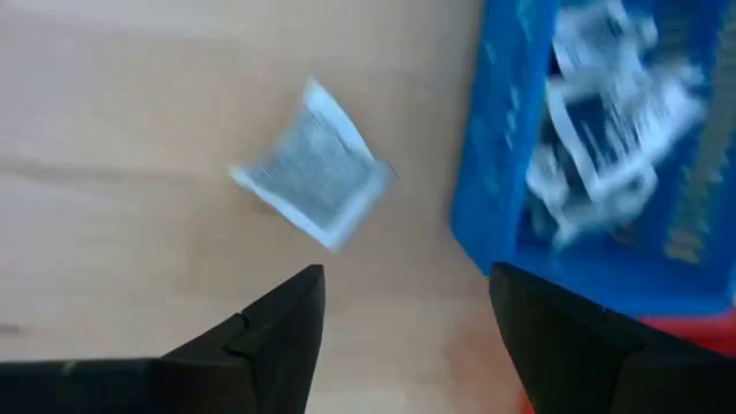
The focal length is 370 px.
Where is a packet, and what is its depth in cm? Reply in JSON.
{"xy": [320, 178], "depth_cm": 14.2}
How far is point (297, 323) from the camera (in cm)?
7.8
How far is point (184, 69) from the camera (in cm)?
12.9
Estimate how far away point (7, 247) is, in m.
0.123
